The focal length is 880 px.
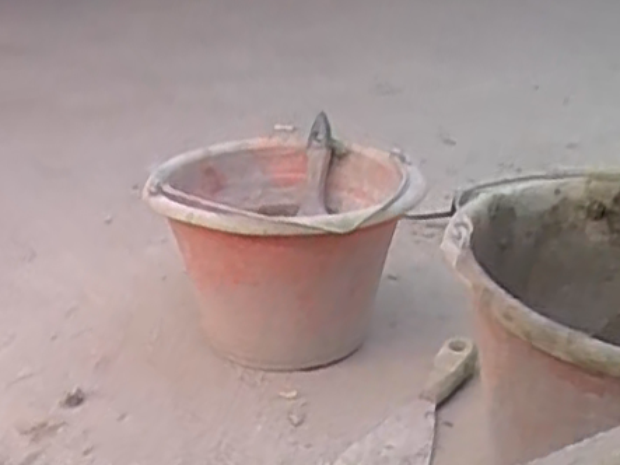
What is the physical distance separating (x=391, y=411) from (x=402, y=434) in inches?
1.22

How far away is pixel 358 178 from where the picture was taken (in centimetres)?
84.8

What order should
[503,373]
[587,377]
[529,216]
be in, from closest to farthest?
[587,377]
[503,373]
[529,216]

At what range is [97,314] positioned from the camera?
2.931 ft

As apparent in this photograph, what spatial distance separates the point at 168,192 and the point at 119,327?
195 millimetres

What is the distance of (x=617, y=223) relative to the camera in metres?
0.70

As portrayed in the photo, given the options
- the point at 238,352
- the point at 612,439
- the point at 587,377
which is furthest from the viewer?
the point at 238,352

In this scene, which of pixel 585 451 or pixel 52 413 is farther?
pixel 52 413

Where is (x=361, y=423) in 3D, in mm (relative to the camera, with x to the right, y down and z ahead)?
(41, 153, 708)

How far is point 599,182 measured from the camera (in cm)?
71.5

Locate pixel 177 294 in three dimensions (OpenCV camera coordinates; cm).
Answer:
(-13.6, 6.4, 89.9)

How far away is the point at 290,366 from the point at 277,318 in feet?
0.18

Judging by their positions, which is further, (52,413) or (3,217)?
(3,217)

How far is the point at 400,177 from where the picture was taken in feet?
2.54

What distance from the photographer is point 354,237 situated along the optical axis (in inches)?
27.00

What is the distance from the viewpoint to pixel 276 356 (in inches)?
30.46

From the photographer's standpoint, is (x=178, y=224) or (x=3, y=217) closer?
(x=178, y=224)

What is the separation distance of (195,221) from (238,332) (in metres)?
0.12

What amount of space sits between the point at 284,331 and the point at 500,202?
21.4 centimetres

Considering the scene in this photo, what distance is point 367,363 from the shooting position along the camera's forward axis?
809mm

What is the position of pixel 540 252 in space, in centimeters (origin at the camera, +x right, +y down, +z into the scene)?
(18.2, 1.6, 70.0)

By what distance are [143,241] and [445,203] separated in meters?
0.37

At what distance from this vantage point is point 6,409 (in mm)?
738
